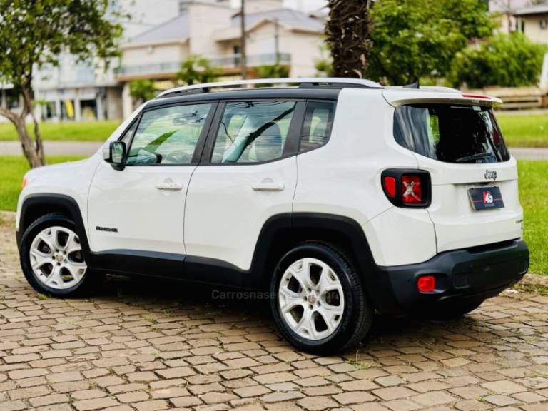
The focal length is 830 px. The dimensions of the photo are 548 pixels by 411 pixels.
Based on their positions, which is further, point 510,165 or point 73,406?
point 510,165

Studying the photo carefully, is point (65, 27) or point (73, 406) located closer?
point (73, 406)

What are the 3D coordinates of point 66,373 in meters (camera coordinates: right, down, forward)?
(-1.24, 1.01, 4.97)

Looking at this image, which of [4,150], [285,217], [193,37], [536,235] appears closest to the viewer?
[285,217]

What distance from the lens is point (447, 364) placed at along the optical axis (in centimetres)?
517

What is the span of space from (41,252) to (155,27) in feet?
247

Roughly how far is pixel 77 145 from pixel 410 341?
89.8 feet

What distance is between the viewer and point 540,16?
191 feet

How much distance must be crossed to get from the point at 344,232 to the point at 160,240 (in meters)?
1.65

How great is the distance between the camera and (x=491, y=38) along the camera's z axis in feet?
158

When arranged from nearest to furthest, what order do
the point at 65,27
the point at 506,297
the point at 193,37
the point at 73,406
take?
the point at 73,406
the point at 506,297
the point at 65,27
the point at 193,37

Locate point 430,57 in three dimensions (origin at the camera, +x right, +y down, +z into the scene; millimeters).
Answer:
(4835, -4571, 25562)

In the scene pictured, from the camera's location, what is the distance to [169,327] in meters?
6.05

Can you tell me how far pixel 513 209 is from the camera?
5.64 metres

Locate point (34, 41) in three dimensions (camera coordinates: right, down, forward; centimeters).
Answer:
(-393, -270, 1361)

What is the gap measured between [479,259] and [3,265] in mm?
5522

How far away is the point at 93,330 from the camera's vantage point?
19.6 feet

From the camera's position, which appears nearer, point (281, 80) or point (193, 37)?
point (281, 80)

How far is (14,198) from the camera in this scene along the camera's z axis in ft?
46.8

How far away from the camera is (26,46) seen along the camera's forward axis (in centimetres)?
1352

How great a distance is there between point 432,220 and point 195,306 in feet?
8.19

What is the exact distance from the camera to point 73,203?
671 centimetres

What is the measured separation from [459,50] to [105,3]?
19.8m
